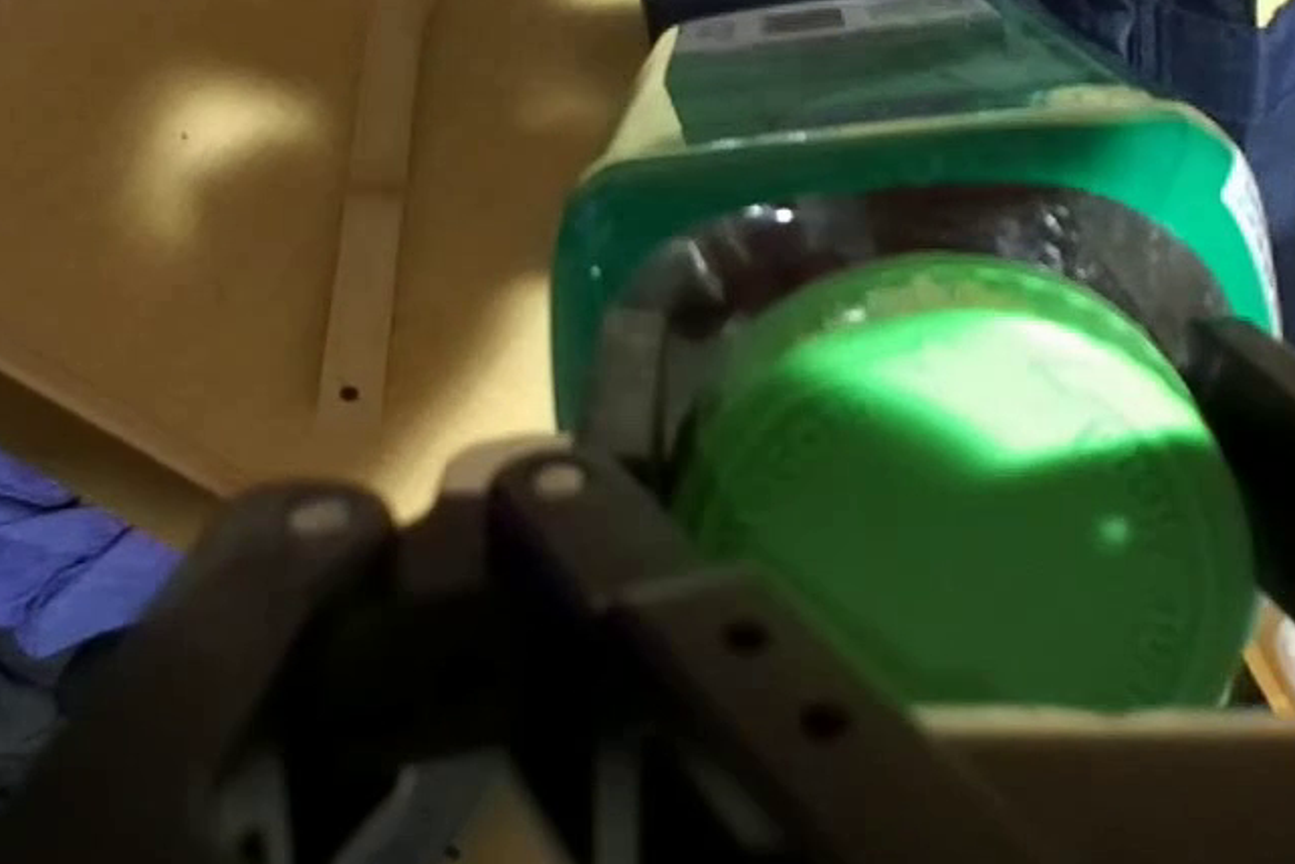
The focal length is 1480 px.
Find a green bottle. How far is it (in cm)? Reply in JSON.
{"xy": [904, 233], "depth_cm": 16.2}
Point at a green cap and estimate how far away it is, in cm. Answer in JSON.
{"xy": [957, 469], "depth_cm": 13.6}
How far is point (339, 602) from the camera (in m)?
0.106
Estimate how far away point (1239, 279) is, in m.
0.167
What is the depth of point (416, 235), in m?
0.613
